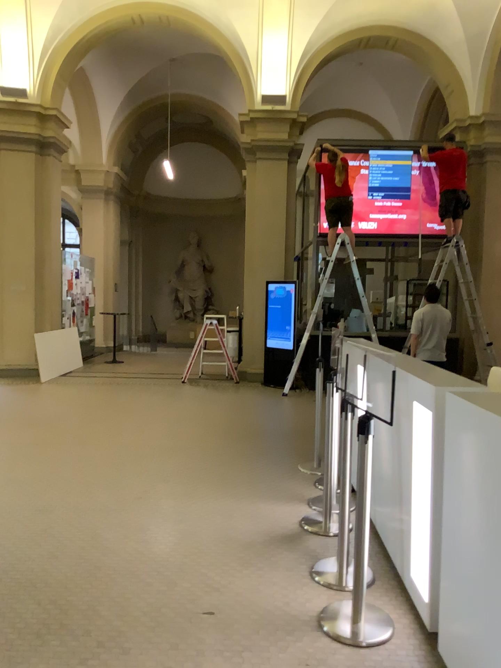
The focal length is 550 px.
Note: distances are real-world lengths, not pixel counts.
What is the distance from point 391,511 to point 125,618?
149cm

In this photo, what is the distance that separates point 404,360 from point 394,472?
66 centimetres

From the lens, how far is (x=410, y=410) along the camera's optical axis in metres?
2.73

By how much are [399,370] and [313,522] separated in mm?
1301

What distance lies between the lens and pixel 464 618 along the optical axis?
2004mm

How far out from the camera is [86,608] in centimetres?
265

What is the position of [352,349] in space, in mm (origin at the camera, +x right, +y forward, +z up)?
(549, 3002, -96)

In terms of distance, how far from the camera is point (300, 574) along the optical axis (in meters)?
3.02

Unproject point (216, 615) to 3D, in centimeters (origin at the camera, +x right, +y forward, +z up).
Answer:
(-17, 261, -134)

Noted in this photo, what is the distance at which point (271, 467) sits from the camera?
4855mm

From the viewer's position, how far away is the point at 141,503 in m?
3.95

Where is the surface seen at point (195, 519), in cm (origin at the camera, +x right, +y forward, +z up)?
(-37, 369, -126)

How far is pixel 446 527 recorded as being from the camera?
2.17 metres

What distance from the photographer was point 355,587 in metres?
2.47

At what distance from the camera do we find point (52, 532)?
137 inches
